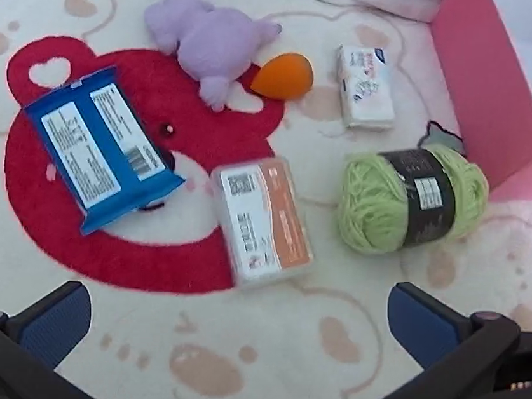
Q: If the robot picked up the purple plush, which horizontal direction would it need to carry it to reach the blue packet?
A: left
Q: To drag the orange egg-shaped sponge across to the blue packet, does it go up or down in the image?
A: down
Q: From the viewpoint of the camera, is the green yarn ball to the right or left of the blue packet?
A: right
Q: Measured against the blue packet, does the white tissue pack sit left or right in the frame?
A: right
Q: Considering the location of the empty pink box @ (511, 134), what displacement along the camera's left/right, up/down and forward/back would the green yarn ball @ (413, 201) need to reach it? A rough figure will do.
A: right 4 inches / up 2 inches / forward 1 inch
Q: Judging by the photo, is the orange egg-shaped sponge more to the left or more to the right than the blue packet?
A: right
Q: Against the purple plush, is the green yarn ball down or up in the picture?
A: down
